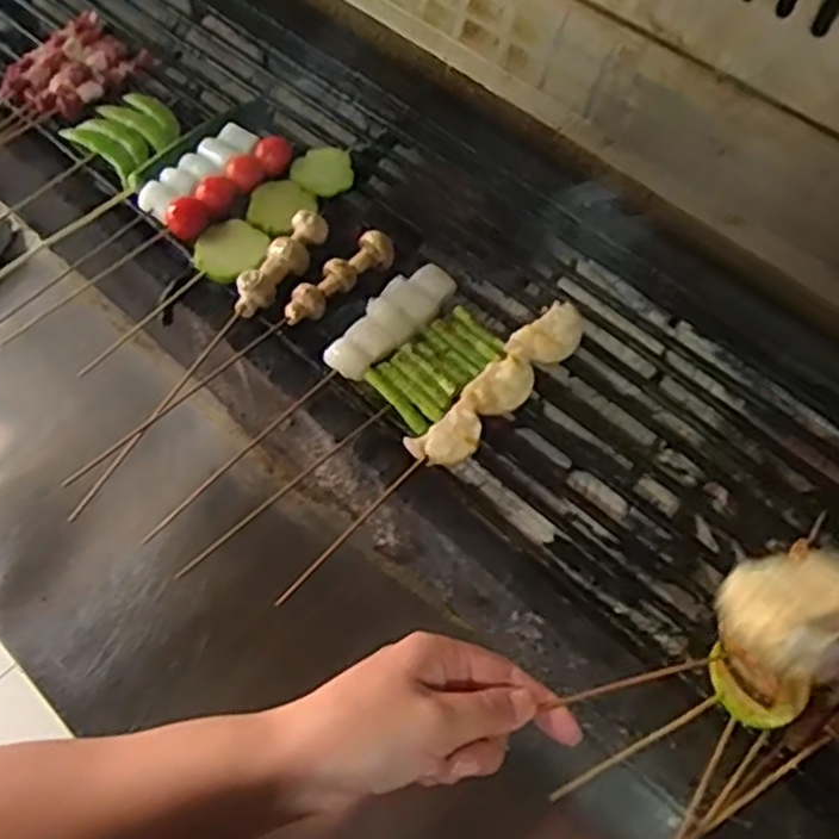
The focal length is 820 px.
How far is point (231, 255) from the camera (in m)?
0.522
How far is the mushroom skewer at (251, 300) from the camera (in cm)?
50.6
